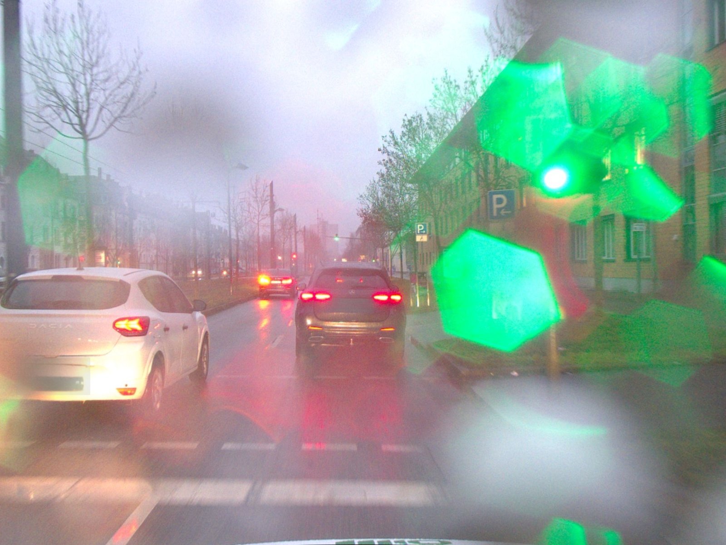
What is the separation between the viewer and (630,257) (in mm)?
32339

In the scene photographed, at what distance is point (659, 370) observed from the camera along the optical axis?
10148 millimetres

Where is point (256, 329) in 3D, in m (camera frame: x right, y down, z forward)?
(-1.64, 0.83, 11.23)

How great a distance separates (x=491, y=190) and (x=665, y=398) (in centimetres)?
773

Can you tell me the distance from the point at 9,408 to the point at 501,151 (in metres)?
11.3

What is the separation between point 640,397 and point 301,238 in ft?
17.8

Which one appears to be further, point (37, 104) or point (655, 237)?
point (655, 237)

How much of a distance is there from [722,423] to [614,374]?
12.4 feet

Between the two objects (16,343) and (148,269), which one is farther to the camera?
(148,269)

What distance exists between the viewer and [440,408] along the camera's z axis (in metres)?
11.3

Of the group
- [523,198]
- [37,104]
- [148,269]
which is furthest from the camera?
[37,104]

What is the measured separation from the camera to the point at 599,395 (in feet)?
28.6

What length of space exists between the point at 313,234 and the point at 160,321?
447 cm

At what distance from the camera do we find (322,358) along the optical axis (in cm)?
1146

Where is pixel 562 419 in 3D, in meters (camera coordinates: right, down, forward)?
(2.05, 1.45, 7.57)

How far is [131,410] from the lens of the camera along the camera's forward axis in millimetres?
6401

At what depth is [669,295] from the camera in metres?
26.7

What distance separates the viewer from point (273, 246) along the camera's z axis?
11.5 m

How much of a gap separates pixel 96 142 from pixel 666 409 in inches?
548

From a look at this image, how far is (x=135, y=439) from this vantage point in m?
6.37

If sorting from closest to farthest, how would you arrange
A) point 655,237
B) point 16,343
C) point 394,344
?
1. point 16,343
2. point 394,344
3. point 655,237

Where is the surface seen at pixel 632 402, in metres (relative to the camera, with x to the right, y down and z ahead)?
(2.99, 1.37, 8.17)

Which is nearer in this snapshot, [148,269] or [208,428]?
[208,428]
